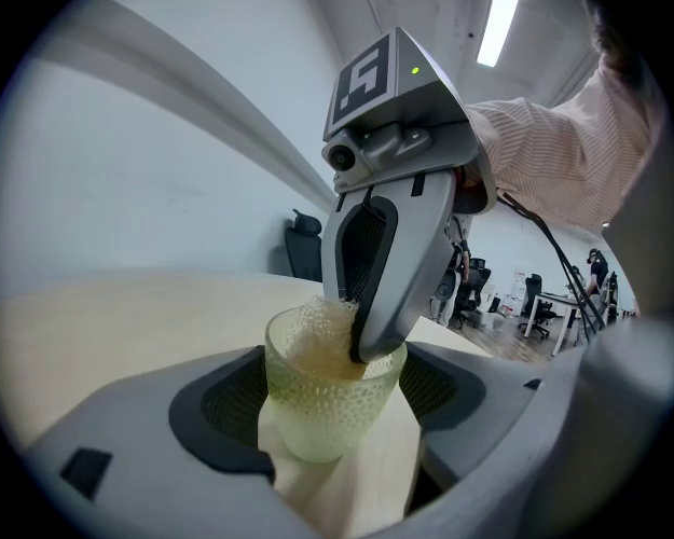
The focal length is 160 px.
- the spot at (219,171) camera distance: 52.9 centimetres
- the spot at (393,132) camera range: 8.4 centimetres
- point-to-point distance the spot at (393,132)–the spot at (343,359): 14.5 centimetres
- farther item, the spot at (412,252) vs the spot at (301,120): the spot at (301,120)
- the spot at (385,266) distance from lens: 9.4 centimetres
